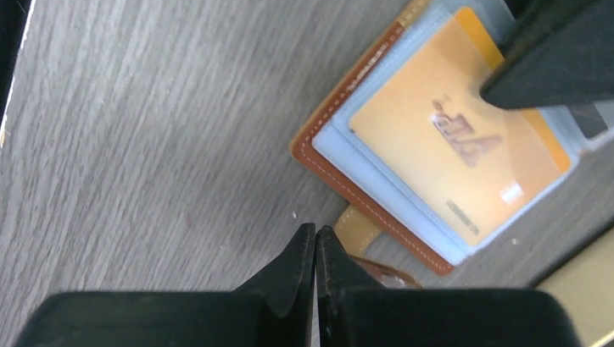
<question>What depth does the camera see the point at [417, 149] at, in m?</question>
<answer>Approximately 0.133 metres</answer>
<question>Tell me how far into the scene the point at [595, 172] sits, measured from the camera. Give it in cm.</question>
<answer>Approximately 16.4 centimetres</answer>
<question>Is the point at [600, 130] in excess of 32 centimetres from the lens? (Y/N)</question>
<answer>N</answer>
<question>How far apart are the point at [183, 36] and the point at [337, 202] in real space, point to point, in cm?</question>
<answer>Approximately 8.5 centimetres</answer>
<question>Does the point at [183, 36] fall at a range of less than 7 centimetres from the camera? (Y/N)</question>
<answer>N</answer>
